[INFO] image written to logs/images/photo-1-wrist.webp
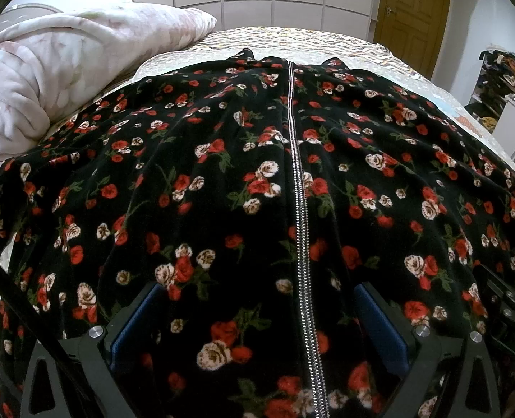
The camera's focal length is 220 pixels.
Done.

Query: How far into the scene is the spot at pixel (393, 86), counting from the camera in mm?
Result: 234
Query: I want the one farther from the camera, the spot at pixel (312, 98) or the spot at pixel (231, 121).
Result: spot at pixel (312, 98)
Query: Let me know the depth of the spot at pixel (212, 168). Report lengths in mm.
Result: 145
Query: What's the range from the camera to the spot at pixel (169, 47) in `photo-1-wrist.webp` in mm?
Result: 498
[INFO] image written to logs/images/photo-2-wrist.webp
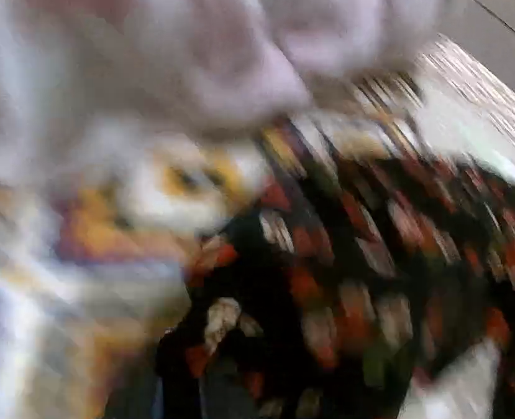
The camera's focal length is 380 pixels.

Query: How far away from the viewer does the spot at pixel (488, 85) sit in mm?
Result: 945
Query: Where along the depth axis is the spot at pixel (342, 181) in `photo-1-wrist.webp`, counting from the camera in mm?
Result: 146
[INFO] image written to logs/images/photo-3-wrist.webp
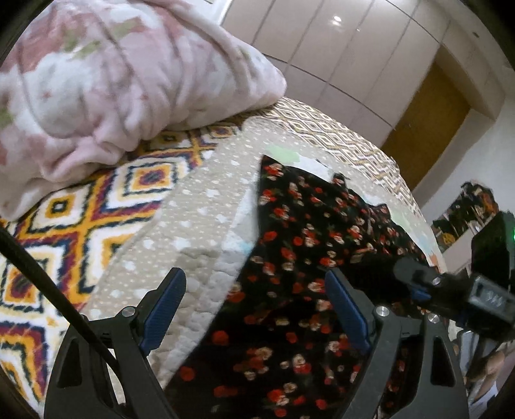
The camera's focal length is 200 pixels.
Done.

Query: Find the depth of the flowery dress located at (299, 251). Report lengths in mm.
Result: 240
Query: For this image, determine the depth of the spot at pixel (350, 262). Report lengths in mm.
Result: 241
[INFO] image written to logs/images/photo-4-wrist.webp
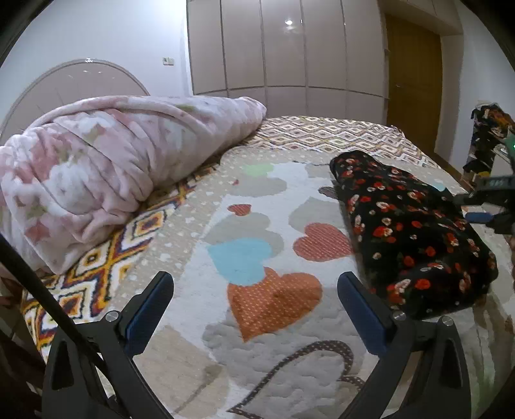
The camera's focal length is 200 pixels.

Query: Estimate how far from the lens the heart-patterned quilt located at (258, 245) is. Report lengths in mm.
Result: 298
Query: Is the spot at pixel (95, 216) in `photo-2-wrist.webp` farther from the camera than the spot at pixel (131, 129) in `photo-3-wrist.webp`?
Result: no
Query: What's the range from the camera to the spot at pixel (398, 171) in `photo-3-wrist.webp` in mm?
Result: 1053
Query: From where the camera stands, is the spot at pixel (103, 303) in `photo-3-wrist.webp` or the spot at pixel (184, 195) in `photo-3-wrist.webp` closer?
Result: spot at pixel (103, 303) in `photo-3-wrist.webp`
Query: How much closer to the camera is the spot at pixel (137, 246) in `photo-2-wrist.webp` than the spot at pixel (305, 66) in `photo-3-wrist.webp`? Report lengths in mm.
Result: 1369
